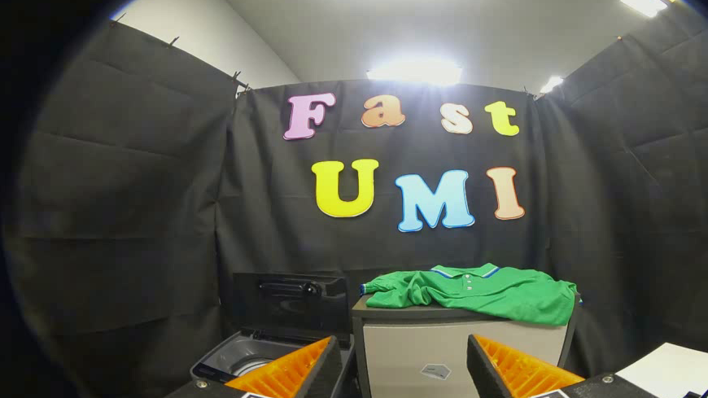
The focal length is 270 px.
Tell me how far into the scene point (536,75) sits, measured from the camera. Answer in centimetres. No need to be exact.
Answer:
Somewhere near 236 centimetres.
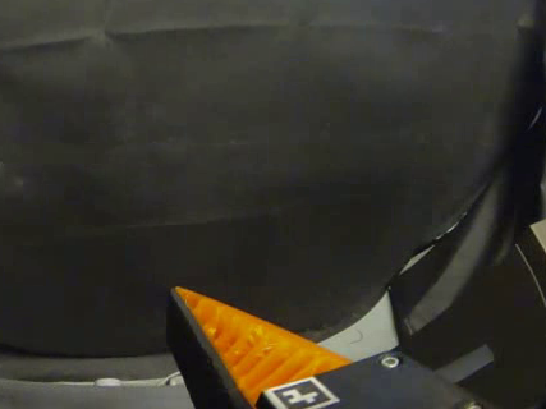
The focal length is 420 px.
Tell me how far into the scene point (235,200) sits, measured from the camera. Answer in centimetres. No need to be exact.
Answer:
Somewhere near 74 centimetres.
